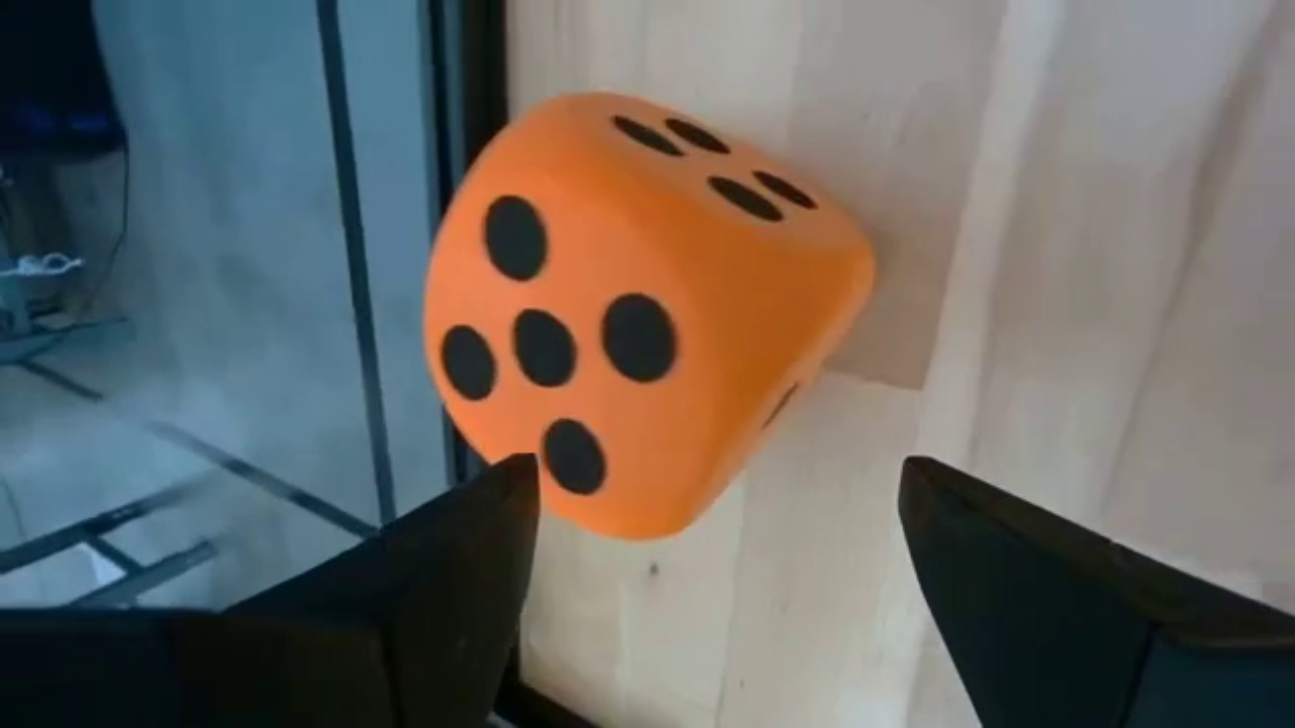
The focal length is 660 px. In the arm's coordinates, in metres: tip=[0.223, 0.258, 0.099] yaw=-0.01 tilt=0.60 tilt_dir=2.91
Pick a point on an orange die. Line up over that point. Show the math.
Orange die: pixel (650, 276)
Where the gripper would land: (878, 373)
Offset right in the image ≈ -0.023 m
Offset up in the image ≈ 0.033 m
Image right, in the arm's axes = (cos(yaw), sin(yaw)) = (cos(-0.01), sin(-0.01)) = (1.000, -0.010)
Image up, in the arm's axes = (-sin(yaw), cos(yaw)) = (0.010, 1.000)
Move = offset right · image right + offset up · image up = -0.023 · (1.000, -0.010) + 0.033 · (0.010, 1.000) = (-0.023, 0.033) m
New position = tip + move = (0.223, 0.258) + (-0.023, 0.033) = (0.200, 0.291) m
Length of the move = √((-0.023)² + 0.033²) = 0.040 m
Already lined up (within 0.02 m)? 0.040 ≥ 0.02, so no
